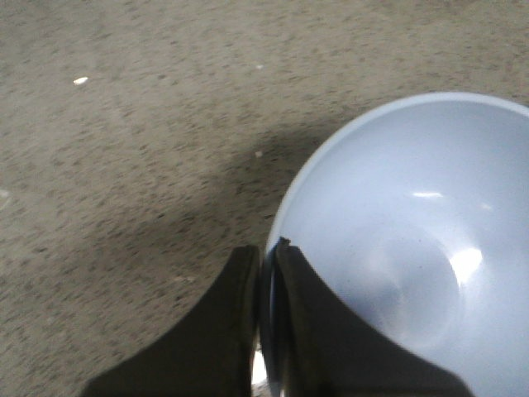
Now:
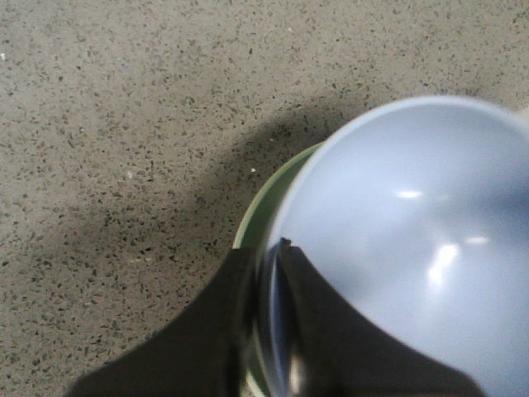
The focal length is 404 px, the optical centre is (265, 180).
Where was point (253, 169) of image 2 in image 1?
hidden
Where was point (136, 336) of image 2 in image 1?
hidden
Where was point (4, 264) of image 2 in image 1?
[162, 214]
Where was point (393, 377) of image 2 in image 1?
on the gripper
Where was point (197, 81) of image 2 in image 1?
[316, 82]
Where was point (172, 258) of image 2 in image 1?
hidden
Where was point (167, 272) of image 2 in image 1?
hidden
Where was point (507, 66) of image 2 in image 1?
out of view
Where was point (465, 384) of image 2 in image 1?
on the gripper
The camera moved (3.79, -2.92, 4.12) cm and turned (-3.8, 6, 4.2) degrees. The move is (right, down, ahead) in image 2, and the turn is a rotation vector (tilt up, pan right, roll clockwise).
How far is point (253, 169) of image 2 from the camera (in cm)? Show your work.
Match in image 1: hidden, so can't triangulate
Depth: about 22.3 cm
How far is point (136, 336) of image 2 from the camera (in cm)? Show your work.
Match in image 1: hidden, so can't triangulate
Depth: about 19.8 cm
